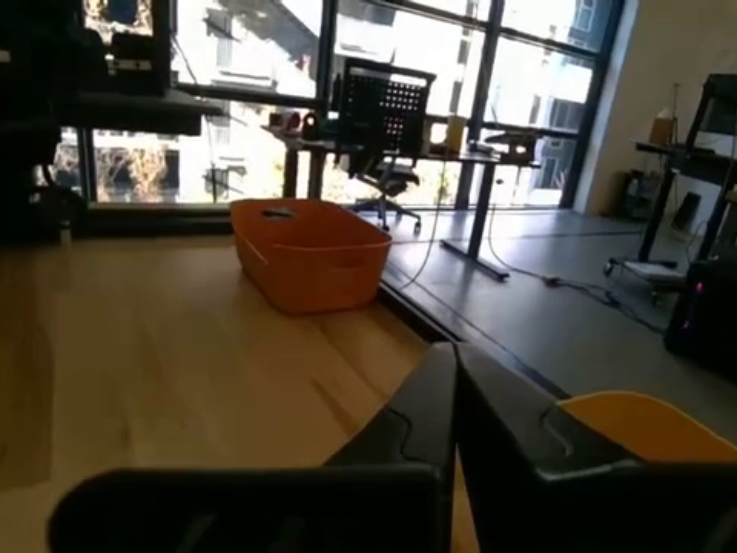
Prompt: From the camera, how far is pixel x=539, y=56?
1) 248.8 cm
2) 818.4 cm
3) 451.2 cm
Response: 3)

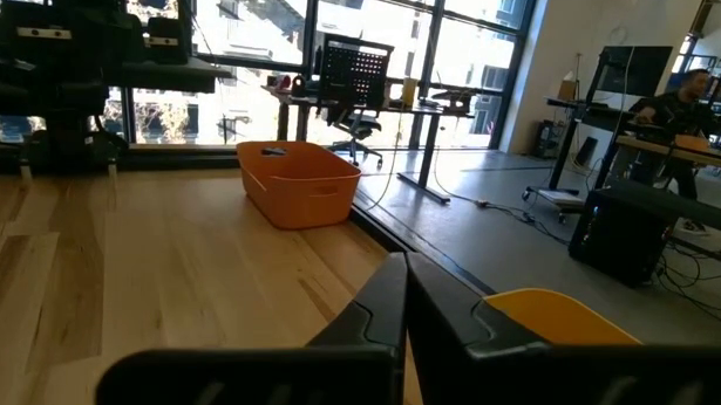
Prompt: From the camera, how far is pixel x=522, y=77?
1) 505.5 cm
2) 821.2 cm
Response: 1)

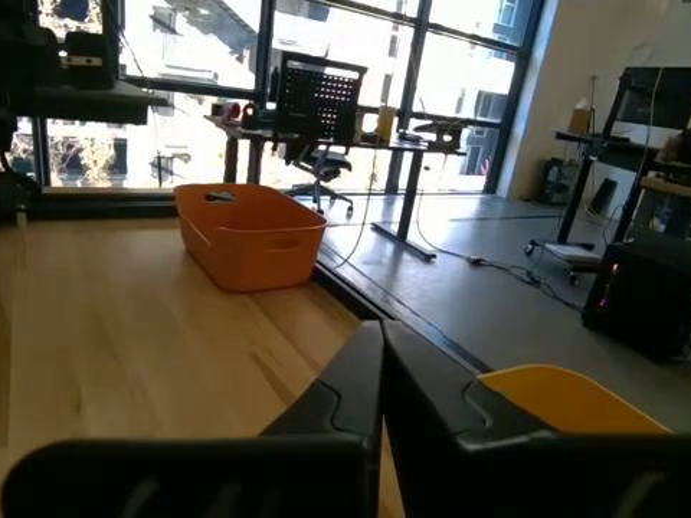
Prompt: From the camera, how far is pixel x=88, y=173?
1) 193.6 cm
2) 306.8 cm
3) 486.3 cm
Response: 2)

